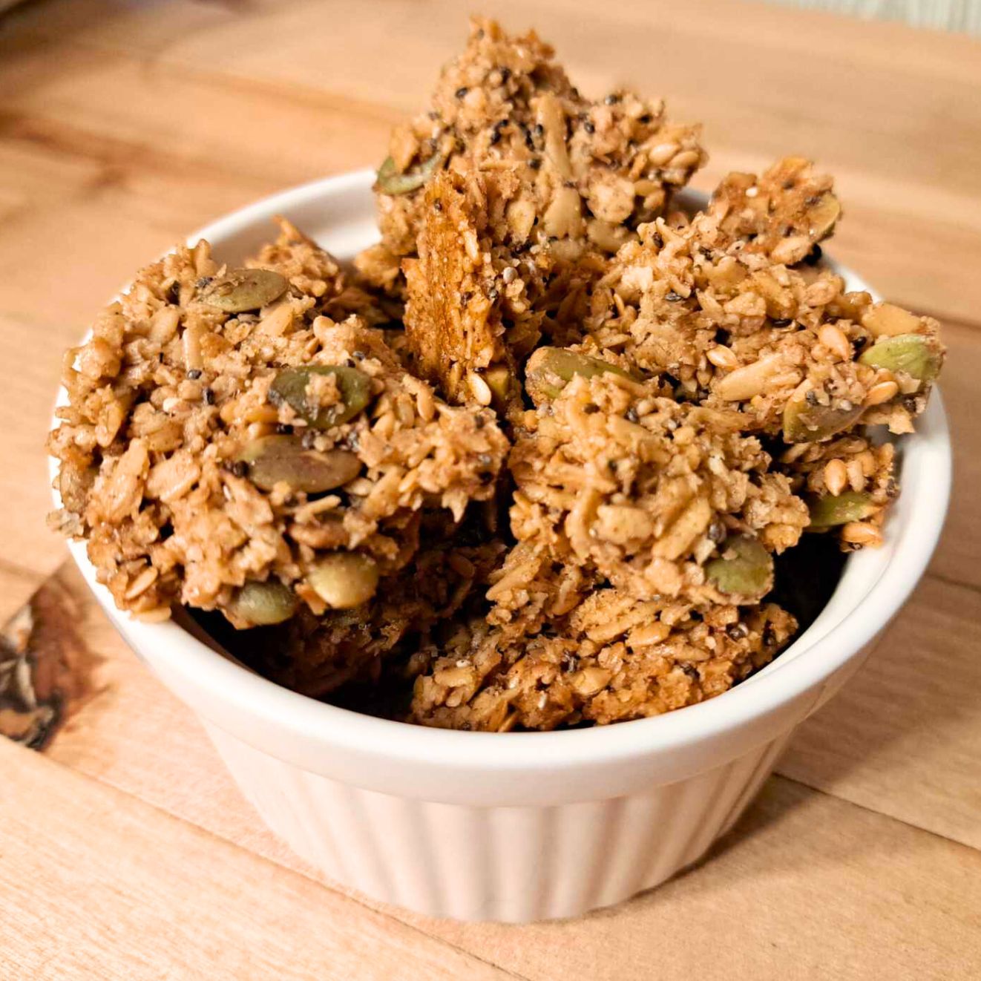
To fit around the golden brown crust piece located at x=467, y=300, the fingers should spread 1.4 centimeters.
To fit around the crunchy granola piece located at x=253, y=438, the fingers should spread 4.3 centimeters.
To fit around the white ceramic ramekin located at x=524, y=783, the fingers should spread 7.8 centimeters.
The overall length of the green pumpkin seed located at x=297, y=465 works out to 1.1 centimeters.
